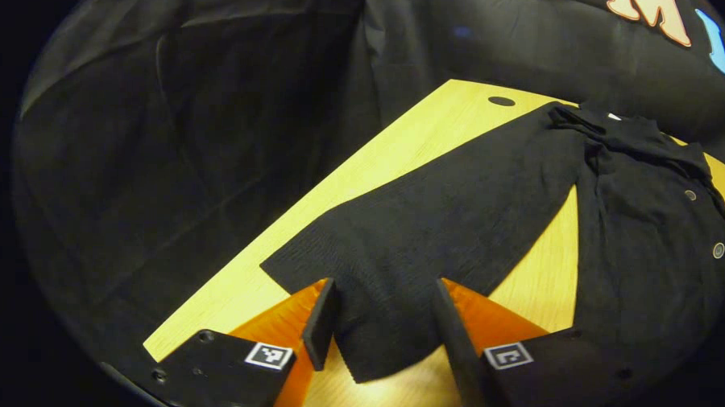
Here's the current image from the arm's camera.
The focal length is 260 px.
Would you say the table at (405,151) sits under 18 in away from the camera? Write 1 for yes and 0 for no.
1
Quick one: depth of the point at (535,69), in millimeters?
471 mm.
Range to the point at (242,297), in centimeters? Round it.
15 cm.
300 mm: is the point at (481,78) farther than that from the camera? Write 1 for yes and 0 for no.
1
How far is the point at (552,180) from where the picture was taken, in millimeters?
198 mm.
